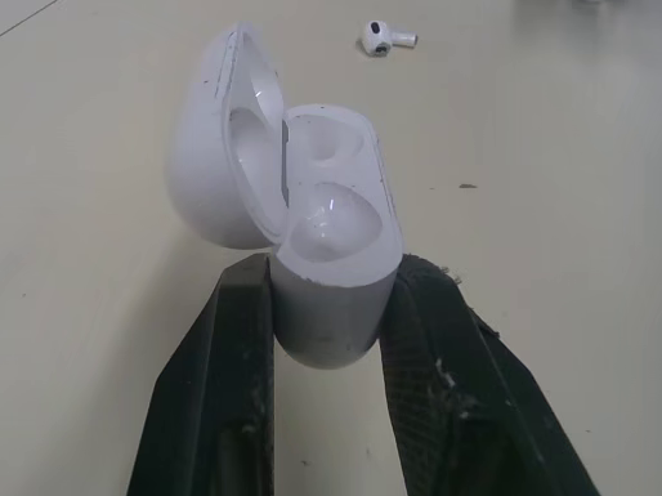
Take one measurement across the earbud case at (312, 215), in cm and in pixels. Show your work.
Physical span: about 4.8 cm
Edges: (198, 70), (383, 306)
Apparent span = sqrt((383 - 198)^2 + (306 - 70)^2) = 300 px
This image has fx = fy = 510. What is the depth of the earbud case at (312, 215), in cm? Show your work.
Distance from the camera = focal length * physical span / apparent span = 510 * 4.8 / 300 = 8.2 cm
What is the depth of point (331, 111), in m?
0.107
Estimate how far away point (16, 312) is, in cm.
15.2
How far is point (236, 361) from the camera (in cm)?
6.5
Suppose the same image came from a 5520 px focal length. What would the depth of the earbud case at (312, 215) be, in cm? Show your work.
Distance from the camera = focal length * physical span / apparent span = 5520 * 4.8 / 300 = 88.3 cm
